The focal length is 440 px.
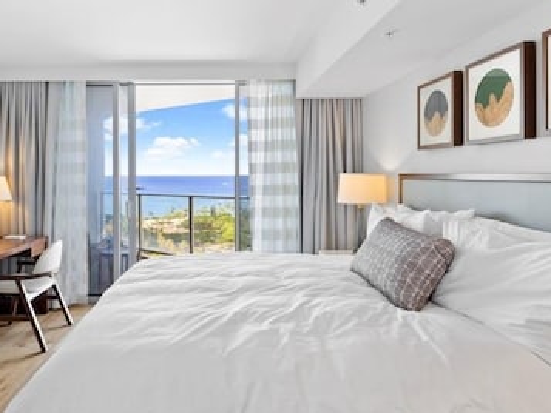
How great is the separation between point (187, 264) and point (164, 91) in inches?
191

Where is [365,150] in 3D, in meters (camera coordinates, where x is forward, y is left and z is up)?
(4.60, -0.86, 0.58)

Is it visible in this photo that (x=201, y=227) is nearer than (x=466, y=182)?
No

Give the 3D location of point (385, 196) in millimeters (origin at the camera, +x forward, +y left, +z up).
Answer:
(3944, -891, 98)

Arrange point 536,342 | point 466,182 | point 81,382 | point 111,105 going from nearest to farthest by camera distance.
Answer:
point 81,382 → point 536,342 → point 466,182 → point 111,105

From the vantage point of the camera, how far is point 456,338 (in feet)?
5.33

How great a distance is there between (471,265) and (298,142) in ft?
9.03

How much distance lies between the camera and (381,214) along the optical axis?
3.40 metres

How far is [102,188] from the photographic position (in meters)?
4.36

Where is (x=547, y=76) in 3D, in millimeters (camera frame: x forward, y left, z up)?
(2176, -1184, 592)

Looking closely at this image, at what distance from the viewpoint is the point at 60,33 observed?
3.08 meters

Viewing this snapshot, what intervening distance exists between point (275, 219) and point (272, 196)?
0.24 meters

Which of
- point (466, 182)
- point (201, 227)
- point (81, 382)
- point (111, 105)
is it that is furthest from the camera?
point (201, 227)

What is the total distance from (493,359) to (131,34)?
3.06 metres

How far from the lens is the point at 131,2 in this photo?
8.55ft

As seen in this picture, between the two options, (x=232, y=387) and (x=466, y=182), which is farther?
(x=466, y=182)

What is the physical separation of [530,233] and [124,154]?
357cm

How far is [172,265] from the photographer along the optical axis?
2631 mm

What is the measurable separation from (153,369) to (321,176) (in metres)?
3.43

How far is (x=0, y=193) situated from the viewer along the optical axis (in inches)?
144

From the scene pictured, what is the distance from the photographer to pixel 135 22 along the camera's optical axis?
2.96 meters

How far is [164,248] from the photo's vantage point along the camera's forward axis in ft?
22.2

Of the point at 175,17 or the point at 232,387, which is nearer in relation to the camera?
the point at 232,387
